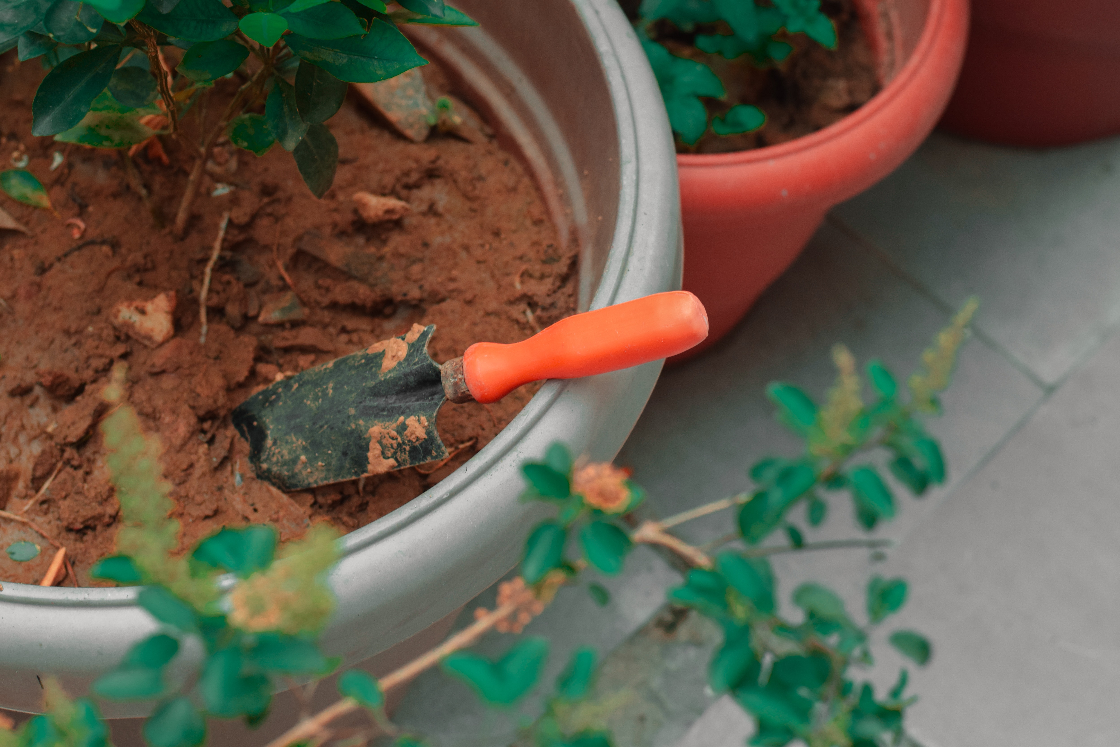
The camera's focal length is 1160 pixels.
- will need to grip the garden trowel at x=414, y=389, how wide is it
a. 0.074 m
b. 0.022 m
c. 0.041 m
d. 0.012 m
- a.
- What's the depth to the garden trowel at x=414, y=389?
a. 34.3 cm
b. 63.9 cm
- b.
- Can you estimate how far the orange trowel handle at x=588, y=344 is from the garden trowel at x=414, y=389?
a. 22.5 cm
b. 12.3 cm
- b.
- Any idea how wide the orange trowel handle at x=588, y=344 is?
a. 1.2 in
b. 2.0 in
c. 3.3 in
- a.
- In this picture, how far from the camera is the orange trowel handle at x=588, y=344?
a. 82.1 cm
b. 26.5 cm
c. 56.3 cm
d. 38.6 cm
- c.
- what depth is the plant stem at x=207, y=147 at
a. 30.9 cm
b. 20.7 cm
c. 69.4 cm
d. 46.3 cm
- c.
